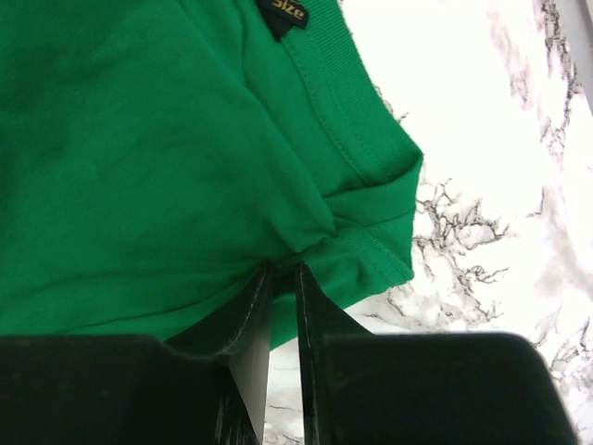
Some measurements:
- Straight-line distance, pixel [252, 209] to pixel [285, 391]? Measure in mm. No need to be exact. Tell me briefly.
- It's about 105 mm.
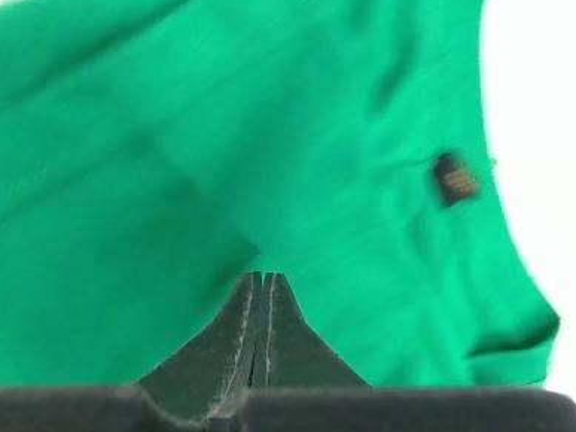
- Straight-line distance, pixel [222, 265] to pixel [393, 76]? Measure in mm. No need to be exact. Tell me briefly.
- It's about 75 mm.
